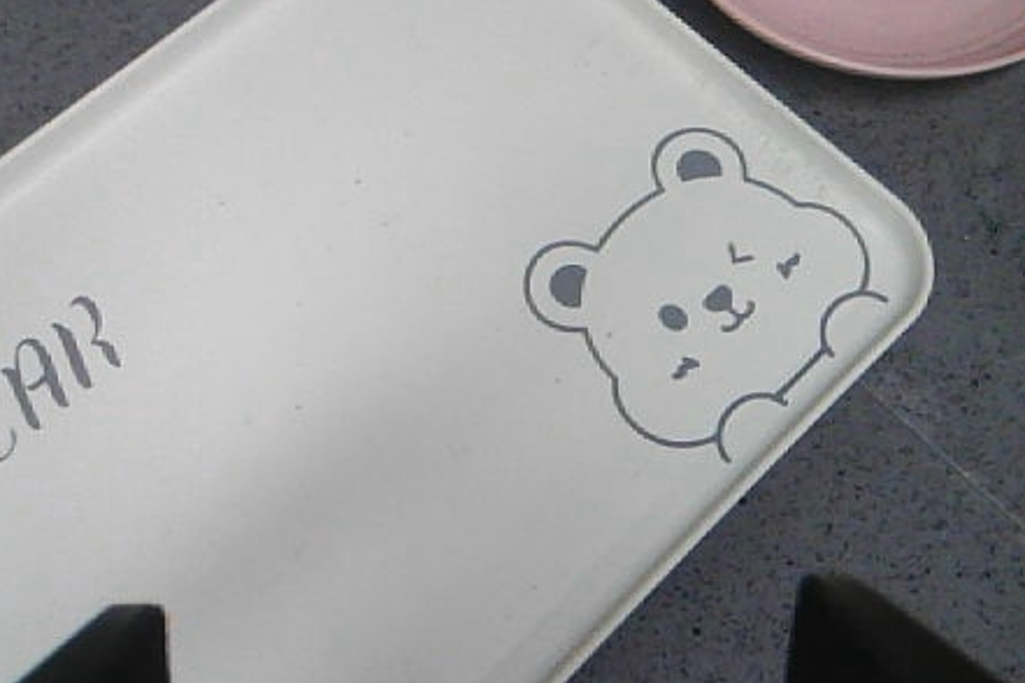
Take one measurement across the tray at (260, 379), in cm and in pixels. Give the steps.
Physical span ≈ 26.8 cm
Opposite edges: (19, 149), (568, 673)
Apparent span = √((568 - 19)² + (673 - 149)²) = 759 px
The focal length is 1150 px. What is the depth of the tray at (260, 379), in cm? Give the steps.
Distance = focal length · physical span / apparent span = 1150 · 26.8 / 759 = 40.6 cm
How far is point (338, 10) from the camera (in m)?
0.450
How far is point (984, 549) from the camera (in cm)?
39.2
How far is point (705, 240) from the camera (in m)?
0.422
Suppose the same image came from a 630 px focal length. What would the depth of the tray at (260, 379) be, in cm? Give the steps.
Distance = focal length · physical span / apparent span = 630 · 26.8 / 759 = 22.2 cm
